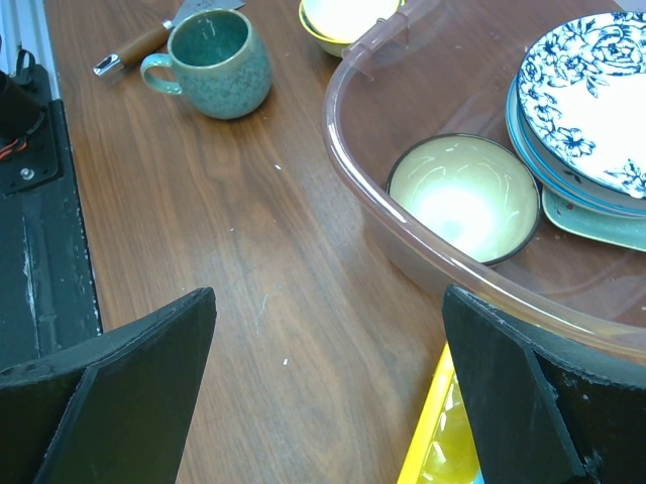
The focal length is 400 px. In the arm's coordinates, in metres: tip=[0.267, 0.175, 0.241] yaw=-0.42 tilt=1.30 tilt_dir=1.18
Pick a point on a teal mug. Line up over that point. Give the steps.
Teal mug: at (234, 71)
Where the gripper would land: (351, 370)
Gap right in the picture ~ -0.114 m
Gap up in the picture ~ 0.291 m
Picture right, in the arm's axes = (cos(yaw), sin(yaw)) = (cos(-0.42), sin(-0.42)) = (0.913, -0.408)
Picture up, in the arm's axes = (-sin(yaw), cos(yaw)) = (0.408, 0.913)
Move = gap right * picture right + gap up * picture up = -0.114 * (0.913, -0.408) + 0.291 * (0.408, 0.913) = (0.015, 0.312) m
New position = tip + move = (0.267, 0.175) + (0.015, 0.312) = (0.282, 0.487) m
Distance to move = sqrt(0.015**2 + 0.312**2) = 0.312 m
Lined up before the move (within 0.02 m)? 0.312 >= 0.02, so no
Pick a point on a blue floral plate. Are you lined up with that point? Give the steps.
Blue floral plate: at (581, 80)
Where the gripper would land: (351, 370)
Gap right in the picture ~ 0.224 m
Gap up in the picture ~ 0.250 m
Picture right, in the arm's axes = (cos(yaw), sin(yaw)) = (cos(-0.42), sin(-0.42)) = (0.913, -0.408)
Picture up, in the arm's axes = (-sin(yaw), cos(yaw)) = (0.408, 0.913)
Move = gap right * picture right + gap up * picture up = 0.224 * (0.913, -0.408) + 0.250 * (0.408, 0.913) = (0.307, 0.137) m
New position = tip + move = (0.267, 0.175) + (0.307, 0.137) = (0.574, 0.312) m
Distance to move = sqrt(0.307**2 + 0.137**2) = 0.336 m
Lined up (within 0.02 m)? 0.336 >= 0.02, so no
